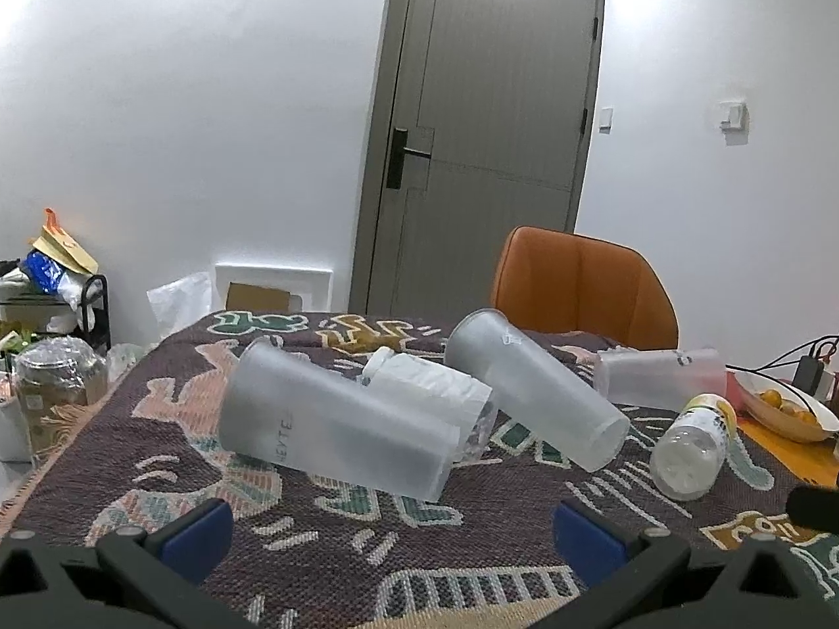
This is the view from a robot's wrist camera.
Hey, how wide's the frosted cup near (537, 390) in mm? Leave out the unit. -> 64
How far off is the frosted cup near (537, 390) from whoever took this picture in mm? Leave out the unit. -> 396
What is the distance between the camera and the bottle near (687, 458) in mm? Leave out the unit. -> 333
